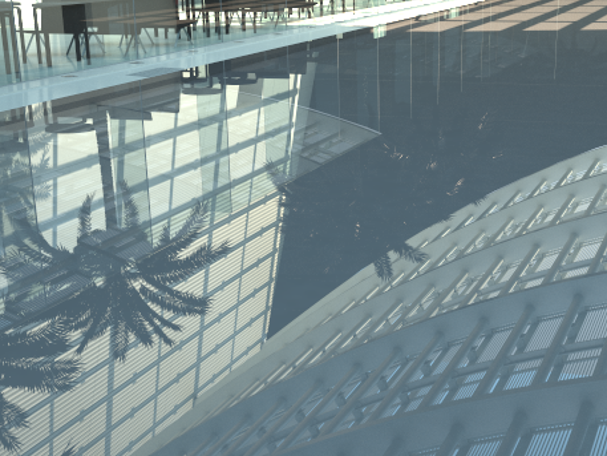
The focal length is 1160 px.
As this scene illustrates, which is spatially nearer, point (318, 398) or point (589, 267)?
point (318, 398)

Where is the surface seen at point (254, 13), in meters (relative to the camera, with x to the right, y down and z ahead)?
(-0.80, -3.55, 20.22)

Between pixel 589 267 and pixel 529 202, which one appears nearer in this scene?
pixel 589 267

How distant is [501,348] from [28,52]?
415 inches

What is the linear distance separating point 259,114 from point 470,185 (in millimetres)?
3883

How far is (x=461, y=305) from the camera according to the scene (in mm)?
5190

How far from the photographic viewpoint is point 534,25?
74.2 ft

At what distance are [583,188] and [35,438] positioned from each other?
4792 millimetres

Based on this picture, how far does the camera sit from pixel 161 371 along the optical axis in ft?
14.6

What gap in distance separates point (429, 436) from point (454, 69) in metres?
11.7

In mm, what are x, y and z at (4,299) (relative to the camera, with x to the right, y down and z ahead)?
(-1380, 339, 5459)

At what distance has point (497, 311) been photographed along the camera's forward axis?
5.08 meters

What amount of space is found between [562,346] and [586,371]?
30 centimetres

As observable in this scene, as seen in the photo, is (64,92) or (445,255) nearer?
(445,255)

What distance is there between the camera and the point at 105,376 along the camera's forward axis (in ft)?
14.5

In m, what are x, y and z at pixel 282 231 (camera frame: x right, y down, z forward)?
(-0.12, 0.03, 6.64)

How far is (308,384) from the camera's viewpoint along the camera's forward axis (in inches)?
168

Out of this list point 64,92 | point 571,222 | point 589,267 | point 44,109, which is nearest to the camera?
point 589,267

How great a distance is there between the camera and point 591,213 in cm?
693

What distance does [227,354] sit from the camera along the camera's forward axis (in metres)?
4.63

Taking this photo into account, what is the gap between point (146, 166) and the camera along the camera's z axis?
8.74m

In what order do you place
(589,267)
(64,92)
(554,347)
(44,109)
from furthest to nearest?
(64,92) → (44,109) → (589,267) → (554,347)

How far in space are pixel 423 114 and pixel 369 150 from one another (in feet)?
6.70
